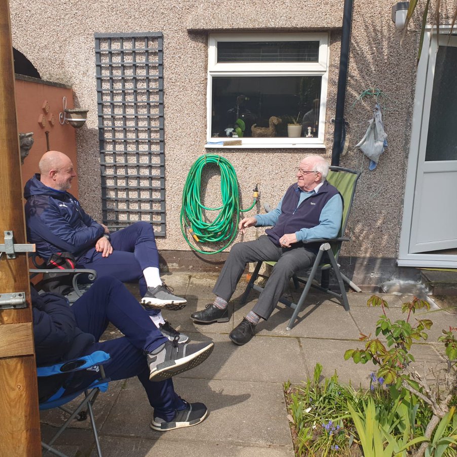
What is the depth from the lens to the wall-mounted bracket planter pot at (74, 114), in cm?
459.0
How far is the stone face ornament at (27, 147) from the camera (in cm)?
342.0
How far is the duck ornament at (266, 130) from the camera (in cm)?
478.9
